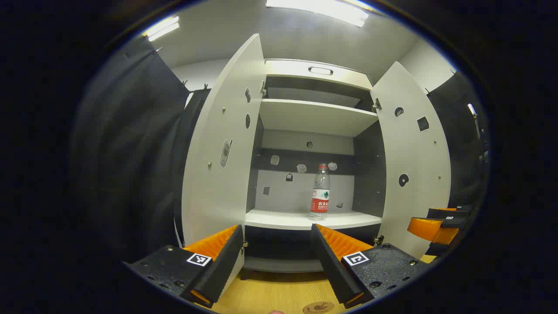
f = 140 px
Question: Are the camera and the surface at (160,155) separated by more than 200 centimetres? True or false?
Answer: False

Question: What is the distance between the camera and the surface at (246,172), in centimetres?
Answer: 35.4 centimetres

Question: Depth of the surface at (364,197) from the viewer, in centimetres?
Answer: 52.1 centimetres

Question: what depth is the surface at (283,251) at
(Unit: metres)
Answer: 0.486 metres

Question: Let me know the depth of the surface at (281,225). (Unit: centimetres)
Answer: 35.8 centimetres

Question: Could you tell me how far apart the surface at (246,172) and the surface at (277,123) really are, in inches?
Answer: 14.3 inches

